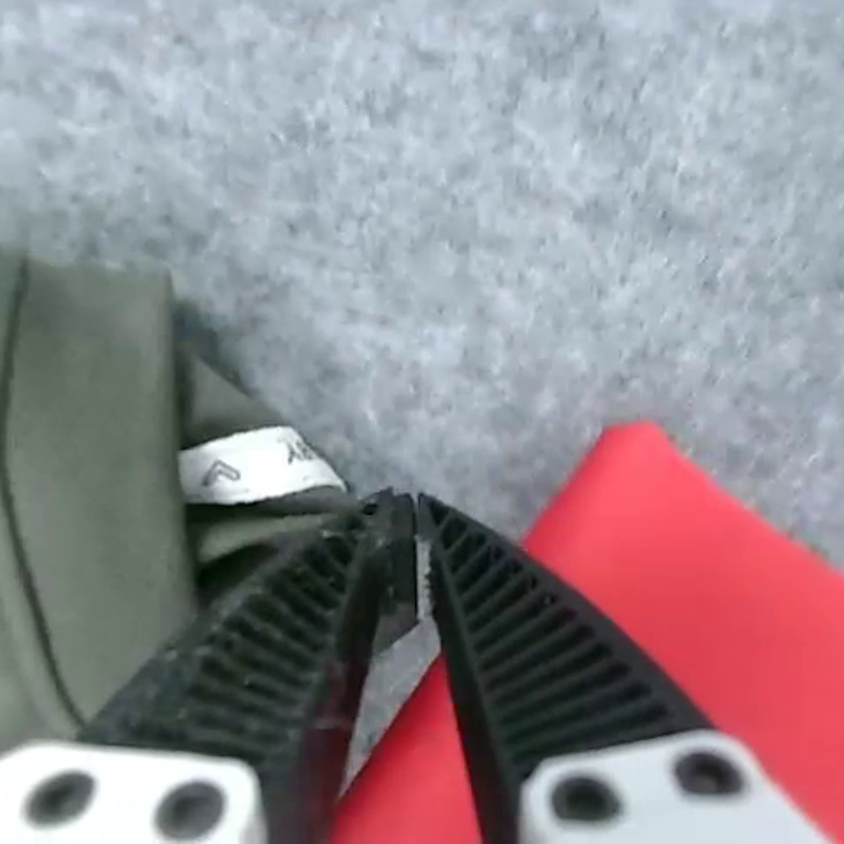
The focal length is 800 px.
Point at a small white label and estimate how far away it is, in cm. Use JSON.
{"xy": [262, 465], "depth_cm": 11.5}
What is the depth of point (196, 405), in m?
0.113
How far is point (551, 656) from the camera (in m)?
0.097
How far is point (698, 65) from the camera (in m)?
0.126
